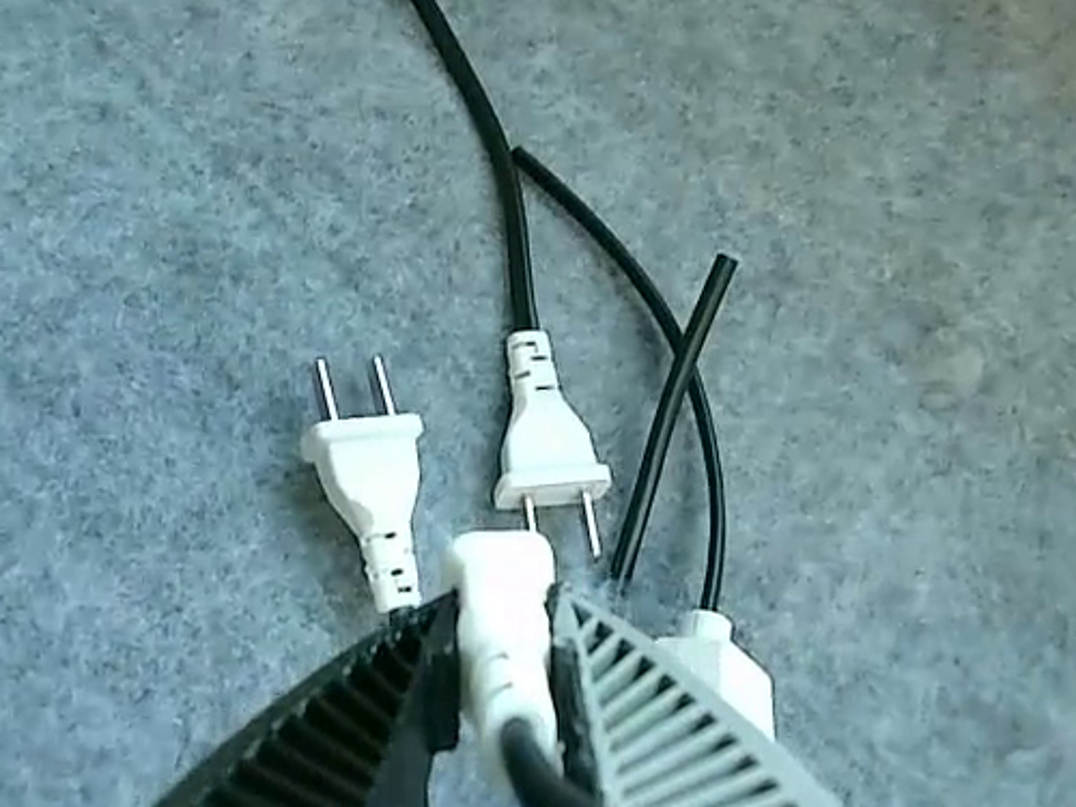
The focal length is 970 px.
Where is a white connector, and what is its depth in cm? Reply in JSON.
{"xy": [364, 457], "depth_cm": 19.6}
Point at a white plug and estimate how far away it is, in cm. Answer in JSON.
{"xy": [500, 573], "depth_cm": 12.9}
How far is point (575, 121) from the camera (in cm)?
24.8
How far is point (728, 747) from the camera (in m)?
0.096
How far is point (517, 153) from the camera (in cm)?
23.6
